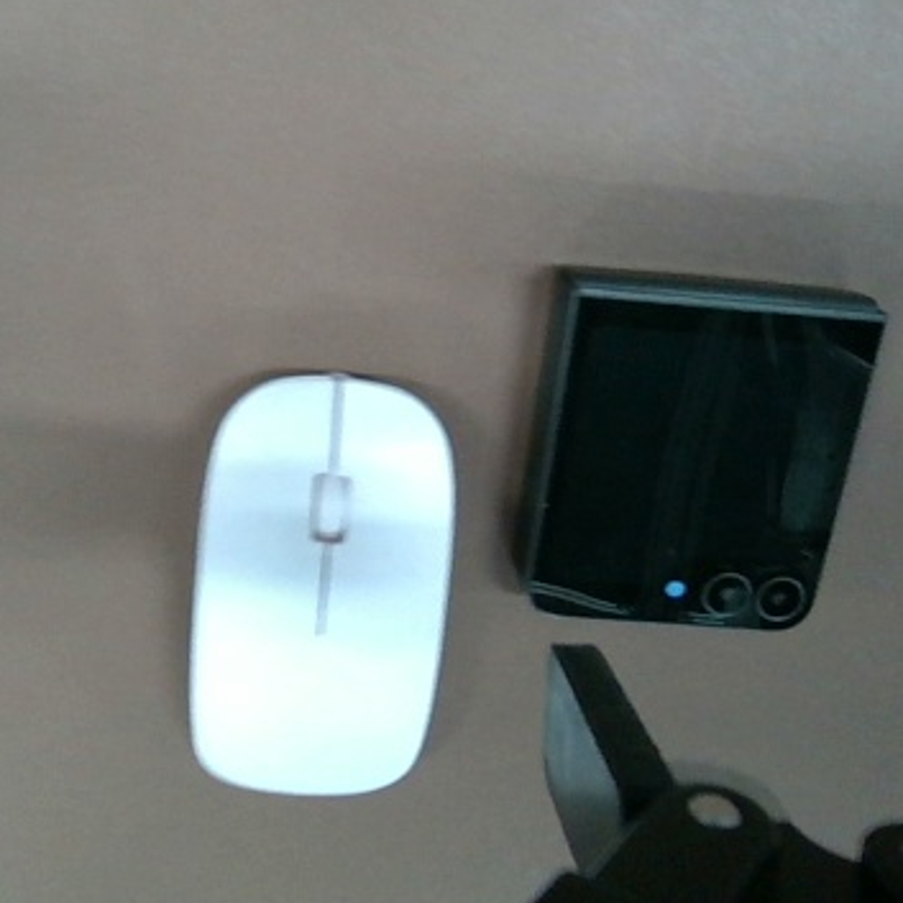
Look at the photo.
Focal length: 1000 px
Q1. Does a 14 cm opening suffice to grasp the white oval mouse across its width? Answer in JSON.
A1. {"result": true}

